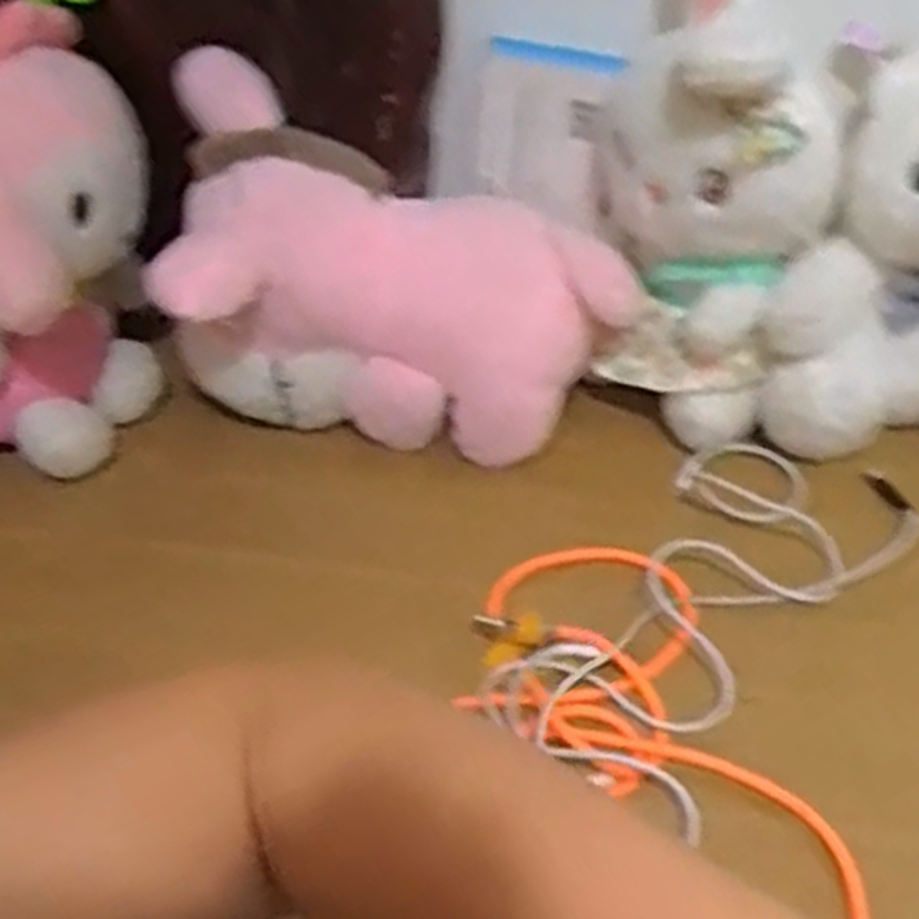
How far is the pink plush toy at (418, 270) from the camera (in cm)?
60.8
